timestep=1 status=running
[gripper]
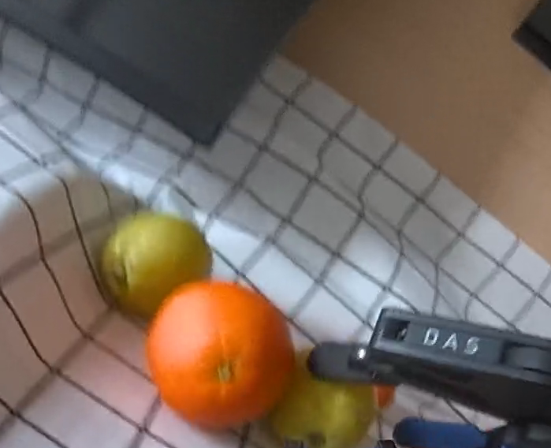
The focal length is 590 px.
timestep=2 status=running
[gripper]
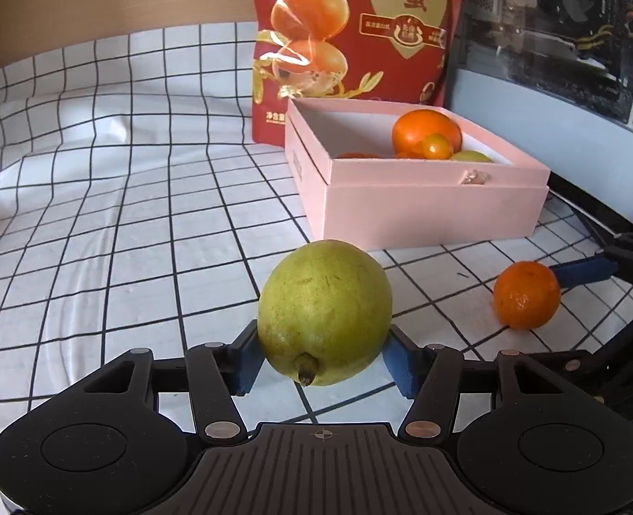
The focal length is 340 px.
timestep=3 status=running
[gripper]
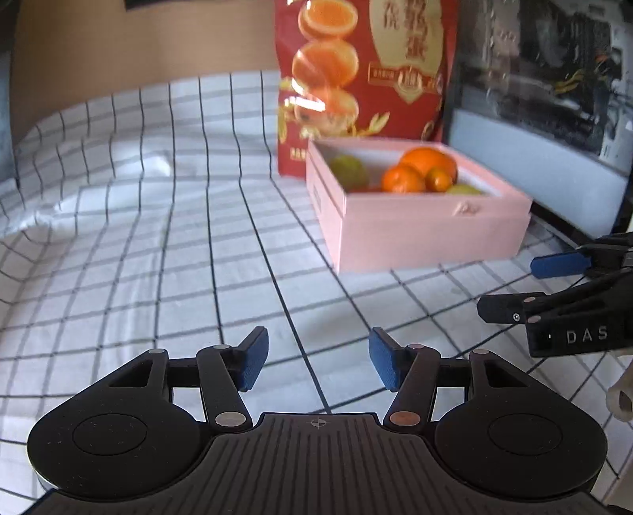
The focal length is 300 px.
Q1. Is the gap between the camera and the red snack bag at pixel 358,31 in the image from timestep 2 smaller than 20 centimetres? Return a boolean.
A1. False

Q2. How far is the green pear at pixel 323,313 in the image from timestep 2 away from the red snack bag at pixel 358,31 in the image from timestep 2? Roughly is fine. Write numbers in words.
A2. Thirty-four centimetres.

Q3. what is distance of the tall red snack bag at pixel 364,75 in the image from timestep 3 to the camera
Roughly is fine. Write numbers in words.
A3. Thirty-two centimetres.

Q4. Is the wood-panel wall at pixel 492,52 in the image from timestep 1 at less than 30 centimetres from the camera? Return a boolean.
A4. False

